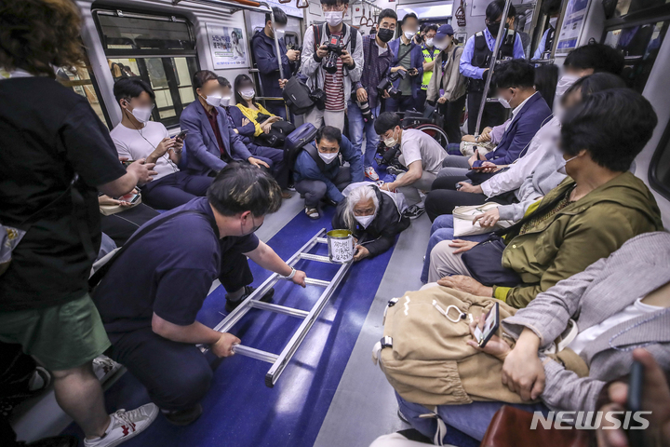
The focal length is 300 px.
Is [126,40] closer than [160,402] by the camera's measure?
No

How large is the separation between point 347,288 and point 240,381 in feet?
3.68

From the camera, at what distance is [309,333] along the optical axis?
2.20m

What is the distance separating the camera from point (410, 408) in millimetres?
1306

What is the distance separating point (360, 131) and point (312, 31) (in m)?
1.54

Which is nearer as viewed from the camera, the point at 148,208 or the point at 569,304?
the point at 569,304

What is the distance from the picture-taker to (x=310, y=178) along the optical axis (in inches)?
152

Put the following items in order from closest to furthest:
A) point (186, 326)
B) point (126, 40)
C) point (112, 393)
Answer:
point (186, 326) < point (112, 393) < point (126, 40)

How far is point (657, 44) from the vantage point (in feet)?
6.75

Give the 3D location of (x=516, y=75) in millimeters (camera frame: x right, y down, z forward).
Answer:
(1648, -1336, 2742)

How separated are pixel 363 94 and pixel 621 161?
3606 mm

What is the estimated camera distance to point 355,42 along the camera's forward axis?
4.18 m

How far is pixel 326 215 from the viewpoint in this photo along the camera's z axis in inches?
155

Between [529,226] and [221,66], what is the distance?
16.4 ft

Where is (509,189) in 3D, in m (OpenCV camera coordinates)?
(1.43, -0.28, 2.47)

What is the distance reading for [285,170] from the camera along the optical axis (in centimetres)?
424

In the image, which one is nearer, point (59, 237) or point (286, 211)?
point (59, 237)

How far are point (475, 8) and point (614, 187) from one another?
824 centimetres

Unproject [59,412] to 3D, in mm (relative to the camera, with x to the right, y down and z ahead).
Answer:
(-1560, 1065, 1711)

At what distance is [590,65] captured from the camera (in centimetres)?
212

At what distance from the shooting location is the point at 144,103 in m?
2.78

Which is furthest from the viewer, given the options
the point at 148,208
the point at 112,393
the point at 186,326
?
the point at 148,208

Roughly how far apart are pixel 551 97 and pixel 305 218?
3066 millimetres
